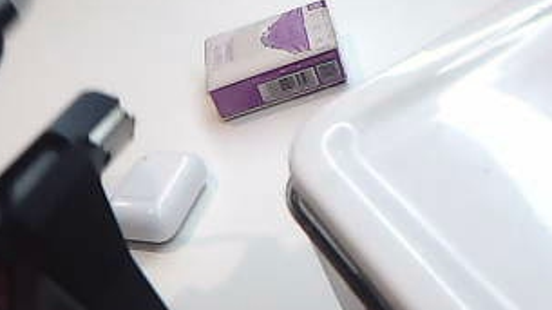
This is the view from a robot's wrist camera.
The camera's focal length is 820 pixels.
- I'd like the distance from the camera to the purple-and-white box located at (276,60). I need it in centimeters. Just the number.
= 44.6
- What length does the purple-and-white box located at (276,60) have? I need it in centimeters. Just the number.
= 7.3
